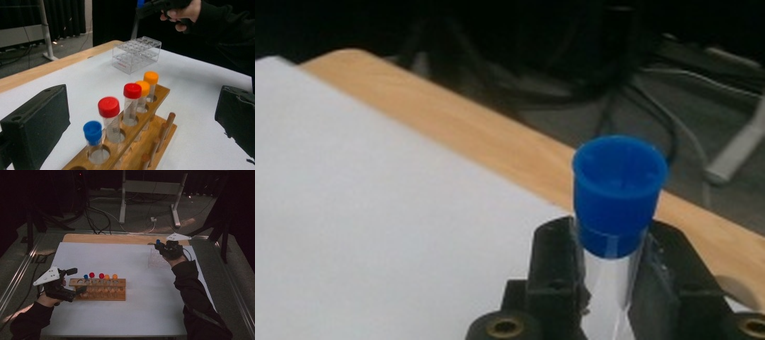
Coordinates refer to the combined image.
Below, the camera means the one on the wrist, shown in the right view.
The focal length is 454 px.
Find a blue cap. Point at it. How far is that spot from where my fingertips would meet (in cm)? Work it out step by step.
Where the fingertips would meet: at (595, 259), depth: about 11.2 cm
Blue cap: at (618, 192), depth: about 6.6 cm
Ahead = object depth - fingertip depth = 6.6 - 11.2 = -4.6 cm
Right of the fingertips: about 0.0 cm
Down from the fingertips: about -1.2 cm
Straight-line distance = sqrt(ahead^2 + right^2 + down^2) = sqrt((-4.6)^2 + 0.0^2 + (-1.2)^2) = 4.8 cm
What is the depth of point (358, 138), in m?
0.418
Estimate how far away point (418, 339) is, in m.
0.280
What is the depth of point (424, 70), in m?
1.529
